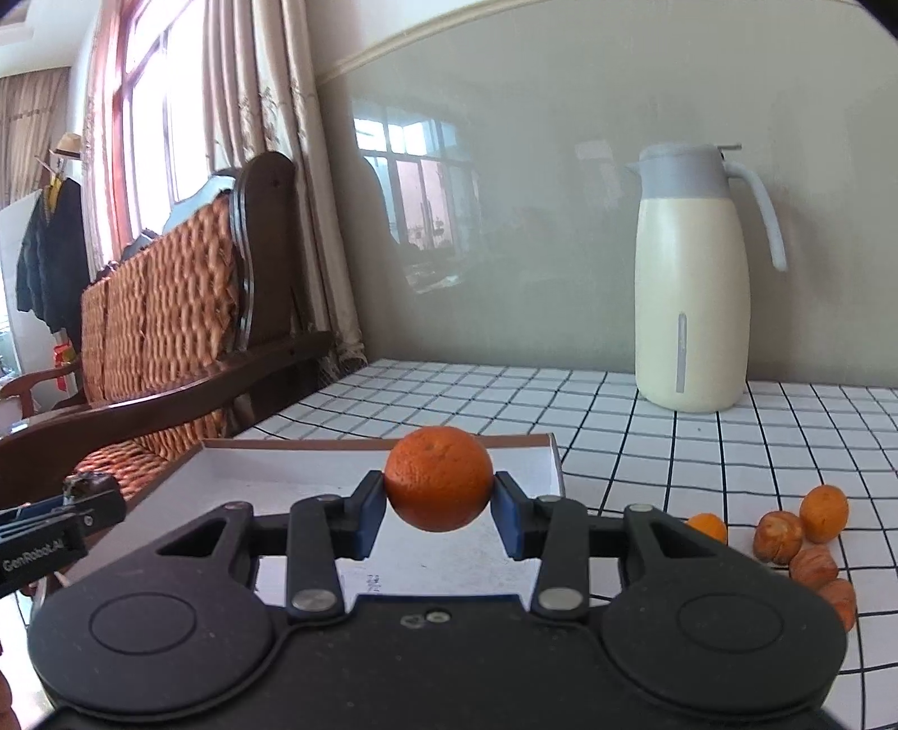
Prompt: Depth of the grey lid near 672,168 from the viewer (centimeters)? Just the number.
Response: 31.2

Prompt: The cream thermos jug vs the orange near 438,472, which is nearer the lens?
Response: orange

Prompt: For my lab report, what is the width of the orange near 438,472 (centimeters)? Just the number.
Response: 3.2

